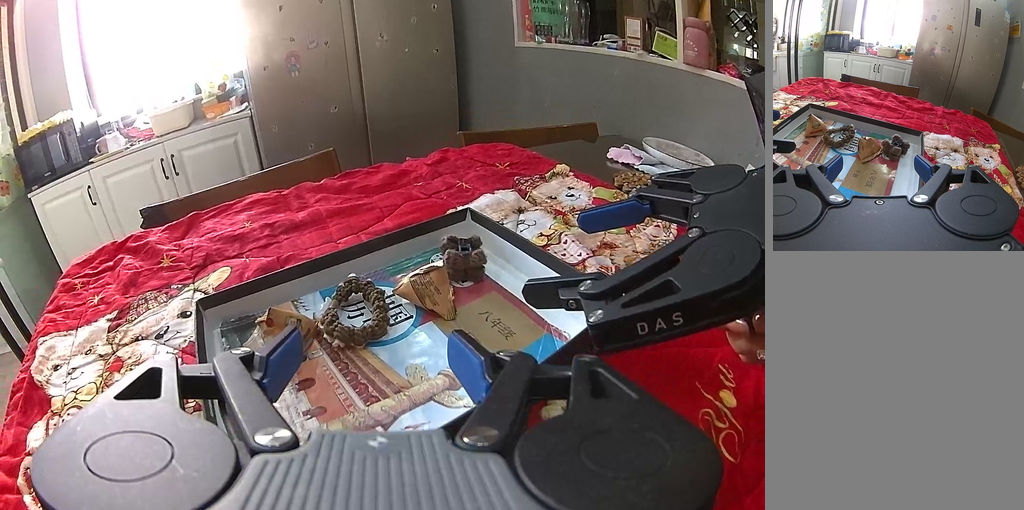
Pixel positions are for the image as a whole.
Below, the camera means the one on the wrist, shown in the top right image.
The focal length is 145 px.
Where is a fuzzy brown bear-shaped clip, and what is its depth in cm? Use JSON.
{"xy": [895, 147], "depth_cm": 27.7}
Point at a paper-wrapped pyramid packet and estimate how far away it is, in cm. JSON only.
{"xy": [813, 126], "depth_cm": 30.2}
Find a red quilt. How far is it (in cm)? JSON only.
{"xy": [880, 100], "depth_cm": 55.0}
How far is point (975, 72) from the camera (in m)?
1.086
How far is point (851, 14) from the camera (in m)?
1.881
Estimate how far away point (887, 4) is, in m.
1.710
